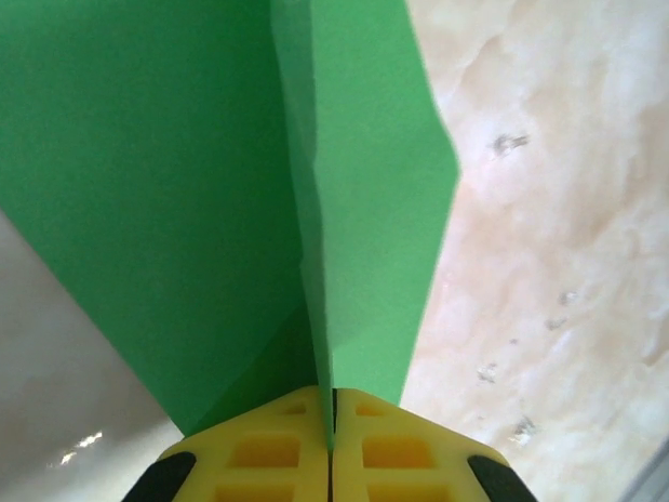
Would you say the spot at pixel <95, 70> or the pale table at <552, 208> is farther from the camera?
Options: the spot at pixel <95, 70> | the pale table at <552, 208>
the pale table at <552, 208>
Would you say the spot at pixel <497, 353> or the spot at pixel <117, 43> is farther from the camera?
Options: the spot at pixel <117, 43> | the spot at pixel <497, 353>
the spot at pixel <497, 353>
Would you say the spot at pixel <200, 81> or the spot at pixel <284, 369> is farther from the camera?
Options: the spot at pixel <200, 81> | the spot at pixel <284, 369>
the spot at pixel <284, 369>
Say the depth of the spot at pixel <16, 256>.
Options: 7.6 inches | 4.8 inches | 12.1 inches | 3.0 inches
3.0 inches
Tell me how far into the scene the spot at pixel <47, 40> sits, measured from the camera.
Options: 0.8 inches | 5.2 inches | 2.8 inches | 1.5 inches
2.8 inches
